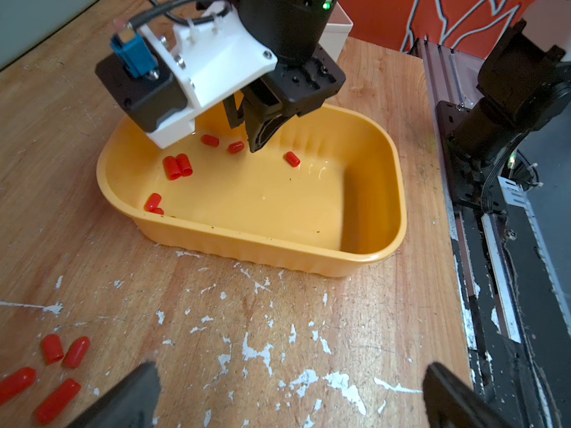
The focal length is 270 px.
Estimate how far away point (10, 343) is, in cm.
18.6
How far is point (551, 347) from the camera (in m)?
0.261
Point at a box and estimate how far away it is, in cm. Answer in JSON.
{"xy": [273, 248], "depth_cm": 19.6}
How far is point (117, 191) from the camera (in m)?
0.208
